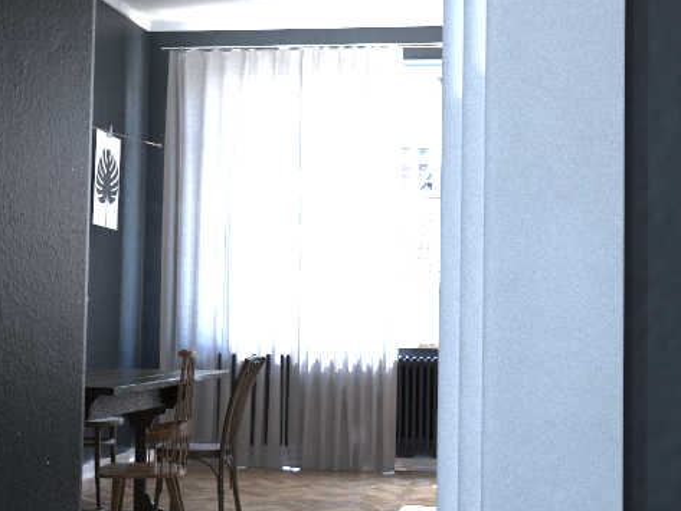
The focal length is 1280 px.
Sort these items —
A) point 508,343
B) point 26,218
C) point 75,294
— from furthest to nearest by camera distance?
point 75,294
point 26,218
point 508,343

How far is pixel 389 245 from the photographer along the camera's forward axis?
8267 millimetres

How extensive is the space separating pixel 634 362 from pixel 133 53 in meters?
8.14

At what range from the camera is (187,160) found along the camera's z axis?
8619 mm

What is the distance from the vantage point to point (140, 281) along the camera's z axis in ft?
28.7

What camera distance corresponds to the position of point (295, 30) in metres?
8.67

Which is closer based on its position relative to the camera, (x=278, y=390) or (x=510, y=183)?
(x=510, y=183)

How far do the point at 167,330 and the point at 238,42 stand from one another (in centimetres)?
202

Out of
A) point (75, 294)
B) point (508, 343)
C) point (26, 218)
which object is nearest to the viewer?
point (508, 343)

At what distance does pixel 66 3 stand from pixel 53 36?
11cm

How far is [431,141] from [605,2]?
8.02 metres

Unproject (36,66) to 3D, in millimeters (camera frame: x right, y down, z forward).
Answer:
(-635, -395, 2683)

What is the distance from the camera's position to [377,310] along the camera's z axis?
8.25 meters

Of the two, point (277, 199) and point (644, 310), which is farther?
point (277, 199)

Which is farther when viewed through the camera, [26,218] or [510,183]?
[26,218]

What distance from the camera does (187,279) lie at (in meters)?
8.57

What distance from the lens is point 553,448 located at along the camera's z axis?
2.21 feet

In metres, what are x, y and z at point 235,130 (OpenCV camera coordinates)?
(-0.70, -0.83, 8.52)

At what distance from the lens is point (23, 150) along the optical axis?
8.62ft

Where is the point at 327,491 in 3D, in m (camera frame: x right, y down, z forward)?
(-0.07, 1.35, 7.29)

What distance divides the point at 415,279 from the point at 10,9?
6.24 metres

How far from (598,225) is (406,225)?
8012mm

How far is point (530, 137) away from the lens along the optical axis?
685 millimetres
